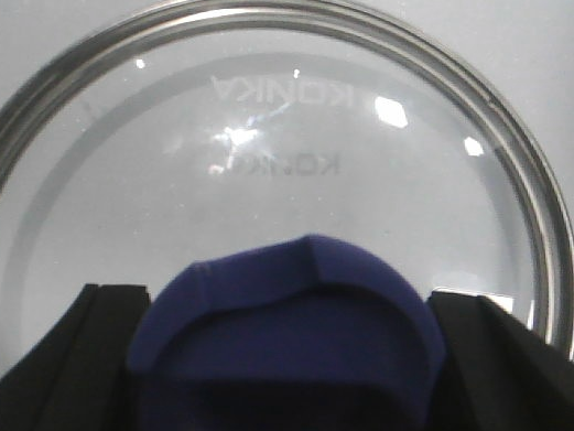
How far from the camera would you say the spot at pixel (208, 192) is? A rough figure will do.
6 in

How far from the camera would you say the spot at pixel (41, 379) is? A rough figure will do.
3 in

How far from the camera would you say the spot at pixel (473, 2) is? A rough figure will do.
6 in

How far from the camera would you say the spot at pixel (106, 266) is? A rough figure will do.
7 in

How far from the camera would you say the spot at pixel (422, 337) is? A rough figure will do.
3 in

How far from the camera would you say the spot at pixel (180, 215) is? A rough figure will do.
6 in

